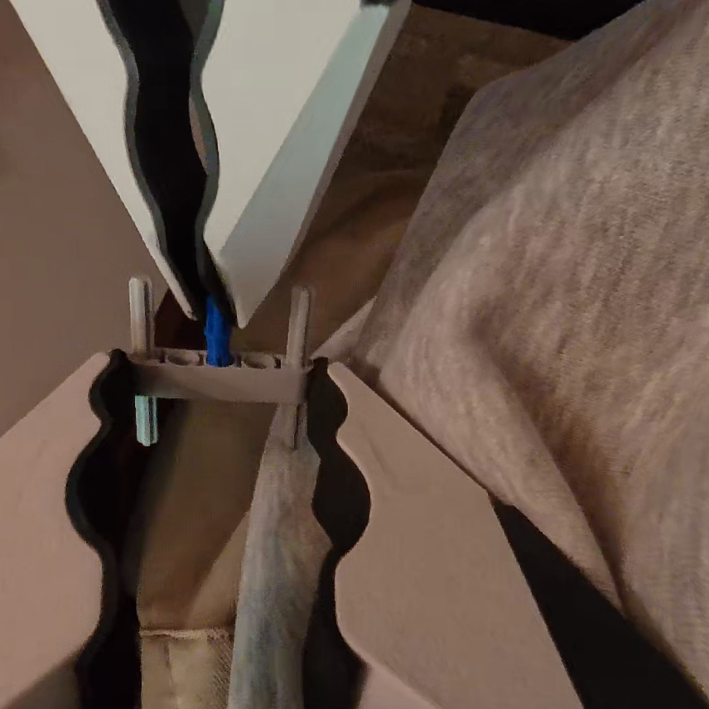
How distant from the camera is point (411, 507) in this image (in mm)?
93

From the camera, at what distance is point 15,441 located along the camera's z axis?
94mm

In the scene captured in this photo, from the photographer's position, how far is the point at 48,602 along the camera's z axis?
0.226 feet

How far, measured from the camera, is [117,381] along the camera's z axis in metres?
0.12

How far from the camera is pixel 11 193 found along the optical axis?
0.18 metres

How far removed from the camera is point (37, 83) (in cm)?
20.0

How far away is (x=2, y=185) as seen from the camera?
0.18 m

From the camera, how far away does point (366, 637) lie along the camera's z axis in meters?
0.07
